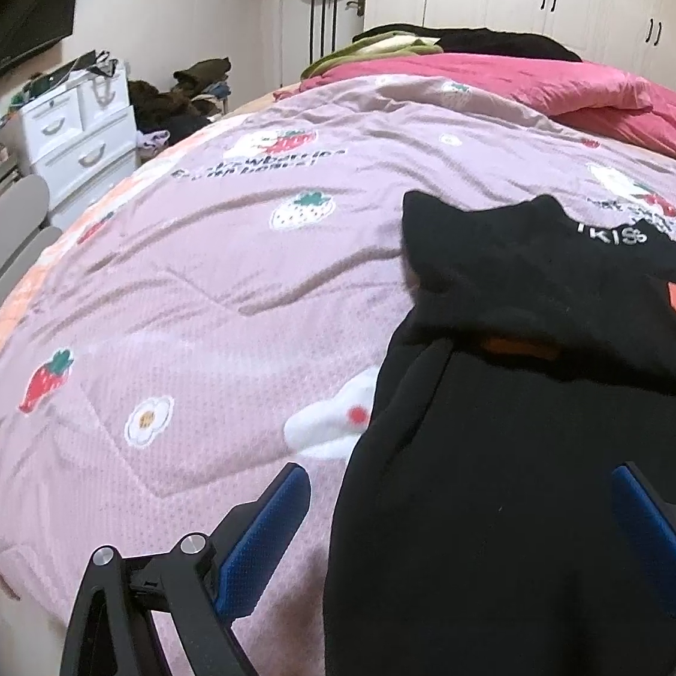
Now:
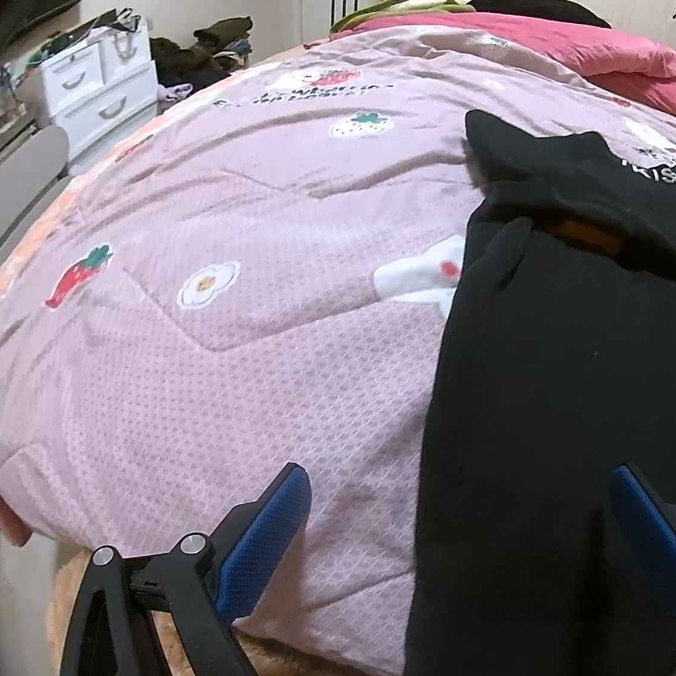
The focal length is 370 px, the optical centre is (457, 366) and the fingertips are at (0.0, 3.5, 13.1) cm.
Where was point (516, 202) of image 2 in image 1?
[435, 323]
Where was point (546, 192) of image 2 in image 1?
[470, 307]
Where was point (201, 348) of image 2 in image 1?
[146, 491]
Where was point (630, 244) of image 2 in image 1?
[566, 351]
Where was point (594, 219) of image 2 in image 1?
[522, 335]
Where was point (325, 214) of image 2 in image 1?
[250, 340]
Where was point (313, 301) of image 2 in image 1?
[232, 454]
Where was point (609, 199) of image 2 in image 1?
[547, 297]
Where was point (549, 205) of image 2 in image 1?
[471, 326]
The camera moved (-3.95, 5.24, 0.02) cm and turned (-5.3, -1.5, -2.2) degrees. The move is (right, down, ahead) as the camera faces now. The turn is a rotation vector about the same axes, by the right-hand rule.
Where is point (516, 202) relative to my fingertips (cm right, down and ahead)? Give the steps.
Same point in image 1: (435, 323)
Lens distortion: too large to triangulate
Depth by eye: about 19.8 cm
Right of the camera: about 3.4 cm
Down from the camera: about -9.5 cm
From the fingertips = (right, down, depth) - fingertips = (3.4, -9.5, 19.8) - (0.0, 3.5, 13.1) = (3.4, -13.0, 6.7) cm
Between the fingers? no
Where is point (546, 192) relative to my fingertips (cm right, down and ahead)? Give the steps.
Same point in image 1: (470, 307)
Lens distortion: too large to triangulate
Depth by eye: about 20.3 cm
Right of the camera: about 5.4 cm
Down from the camera: about -10.6 cm
From the fingertips = (right, down, depth) - fingertips = (5.4, -10.6, 20.3) - (0.0, 3.5, 13.1) = (5.4, -14.1, 7.2) cm
Between the fingers? no
